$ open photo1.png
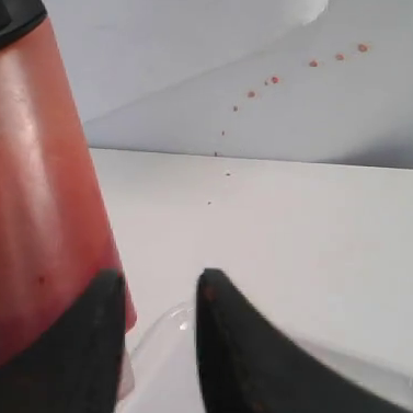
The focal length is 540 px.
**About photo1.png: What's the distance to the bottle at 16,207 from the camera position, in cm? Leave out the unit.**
17

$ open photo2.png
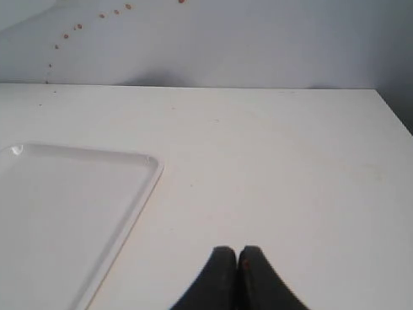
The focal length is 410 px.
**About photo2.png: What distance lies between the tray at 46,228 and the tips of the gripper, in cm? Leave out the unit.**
34

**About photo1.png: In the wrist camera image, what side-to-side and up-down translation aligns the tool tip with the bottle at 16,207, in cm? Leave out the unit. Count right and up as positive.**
-4, 1

